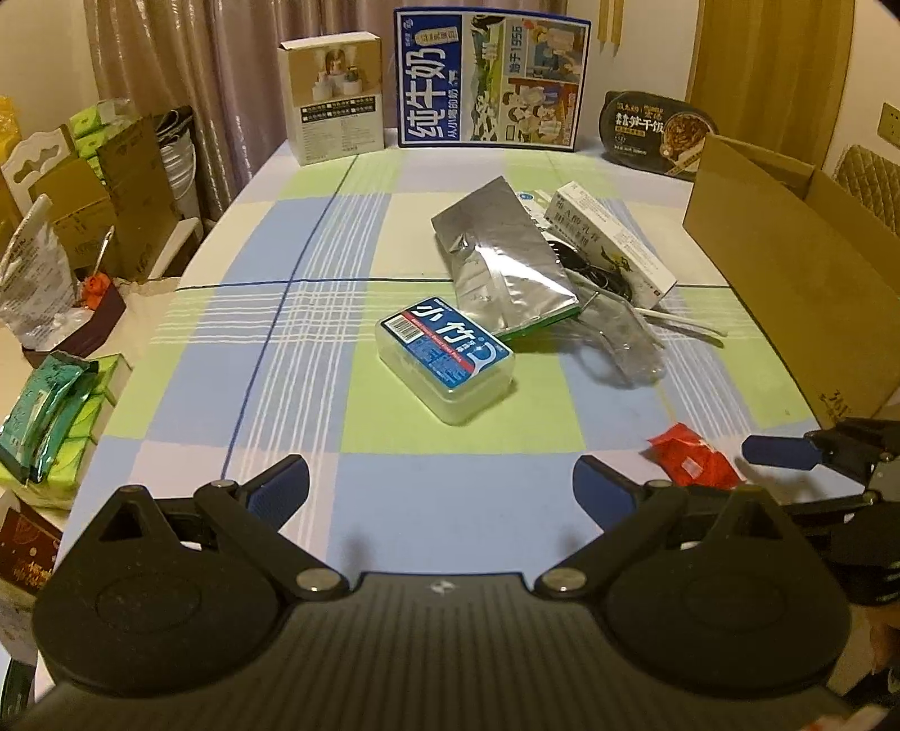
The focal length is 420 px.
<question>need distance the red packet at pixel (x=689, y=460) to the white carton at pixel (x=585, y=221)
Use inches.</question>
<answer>8.2 inches</answer>
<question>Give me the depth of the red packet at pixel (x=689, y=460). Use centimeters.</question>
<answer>20.5 centimeters</answer>
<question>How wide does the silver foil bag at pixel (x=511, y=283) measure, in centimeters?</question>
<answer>8.0 centimeters</answer>
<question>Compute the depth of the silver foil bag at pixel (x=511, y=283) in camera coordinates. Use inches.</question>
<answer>11.5 inches</answer>
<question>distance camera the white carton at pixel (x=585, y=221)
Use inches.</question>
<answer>12.6 inches</answer>
